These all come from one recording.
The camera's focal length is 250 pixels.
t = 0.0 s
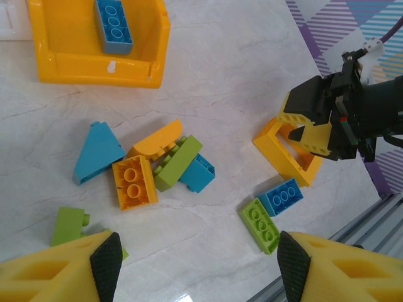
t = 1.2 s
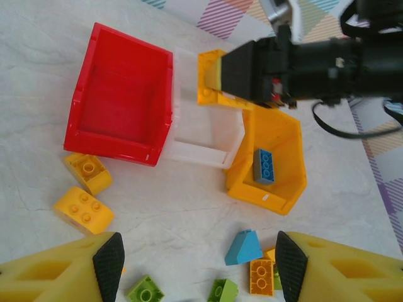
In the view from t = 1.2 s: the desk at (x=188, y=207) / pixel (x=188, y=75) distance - 0.23 m.
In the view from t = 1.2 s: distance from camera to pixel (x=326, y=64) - 0.22 m.
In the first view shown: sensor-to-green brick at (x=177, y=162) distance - 0.26 m.
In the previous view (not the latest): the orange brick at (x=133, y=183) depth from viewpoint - 0.24 m.
